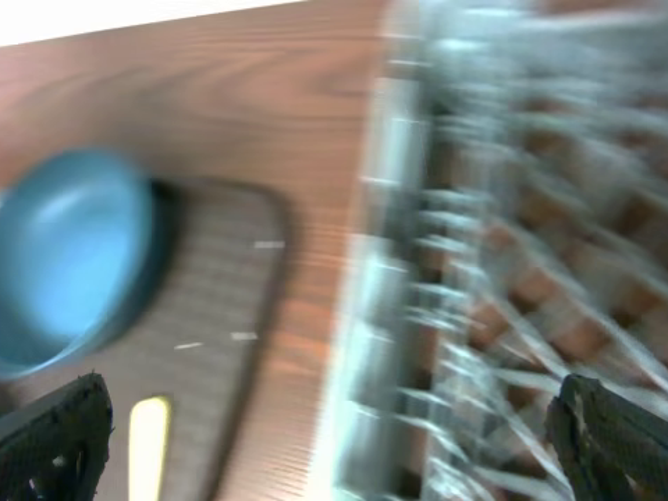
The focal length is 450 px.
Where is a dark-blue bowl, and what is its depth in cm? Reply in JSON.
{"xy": [61, 279], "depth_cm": 42.4}
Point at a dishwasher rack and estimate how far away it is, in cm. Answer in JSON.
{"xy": [562, 252], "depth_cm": 27.7}
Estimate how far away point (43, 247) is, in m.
0.439
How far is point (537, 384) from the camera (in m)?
0.253
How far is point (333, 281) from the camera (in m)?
0.334
